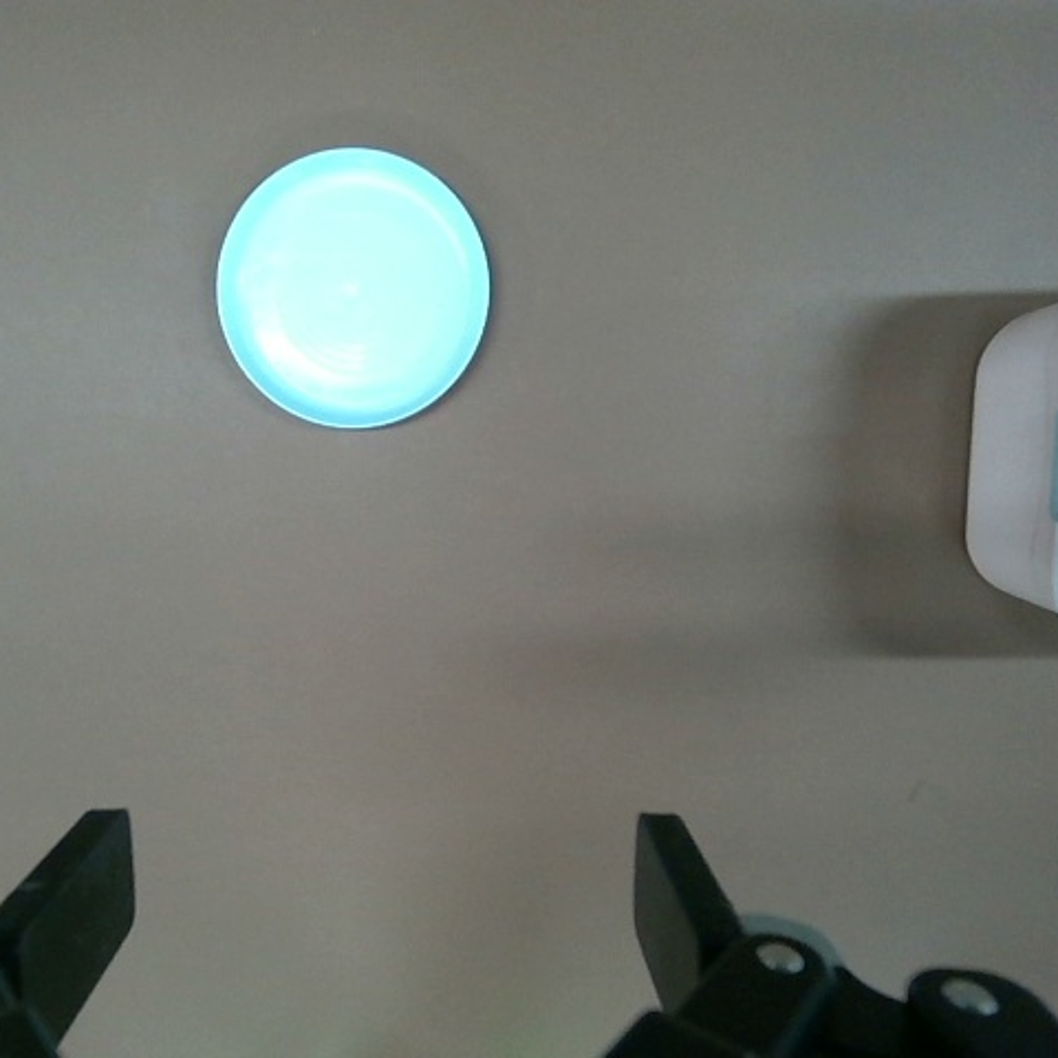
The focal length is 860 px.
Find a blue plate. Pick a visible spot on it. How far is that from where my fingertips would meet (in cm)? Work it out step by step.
Where the fingertips would meet: pixel (383, 861), depth: about 16.4 cm
Blue plate: pixel (353, 263), depth: about 58.6 cm
Ahead = object depth - fingertip depth = 58.6 - 16.4 = 42.2 cm
Right of the fingertips: about -4.7 cm
Down from the fingertips: about -25.1 cm
Straight-line distance = sqrt(ahead^2 + right^2 + down^2) = sqrt(42.2^2 + (-4.7)^2 + (-25.1)^2) = 49.3 cm
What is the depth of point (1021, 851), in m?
0.64
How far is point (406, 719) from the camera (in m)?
0.63
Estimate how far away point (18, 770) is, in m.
0.64
